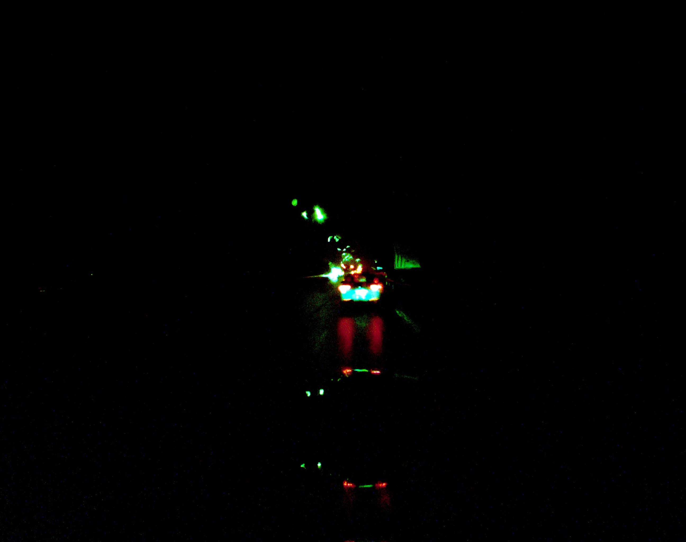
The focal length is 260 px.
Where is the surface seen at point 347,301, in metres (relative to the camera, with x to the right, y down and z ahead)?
(-0.02, 1.21, 9.87)

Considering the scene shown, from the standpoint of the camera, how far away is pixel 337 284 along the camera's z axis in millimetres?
10083

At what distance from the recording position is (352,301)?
386 inches

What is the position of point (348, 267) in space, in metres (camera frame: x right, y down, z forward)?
(0.19, -0.38, 61.93)

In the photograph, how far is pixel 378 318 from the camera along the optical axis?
8.25m

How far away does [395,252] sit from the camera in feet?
70.1

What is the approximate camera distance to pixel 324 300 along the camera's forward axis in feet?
44.7

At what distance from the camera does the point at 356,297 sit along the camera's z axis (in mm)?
9861

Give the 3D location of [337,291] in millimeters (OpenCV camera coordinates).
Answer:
(-390, 851, 9990)

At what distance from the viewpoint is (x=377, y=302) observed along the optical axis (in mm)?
9872

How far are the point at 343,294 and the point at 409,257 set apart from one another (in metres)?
12.7

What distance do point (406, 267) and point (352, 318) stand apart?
1255cm

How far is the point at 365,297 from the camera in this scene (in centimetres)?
986

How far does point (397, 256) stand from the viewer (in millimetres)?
21341
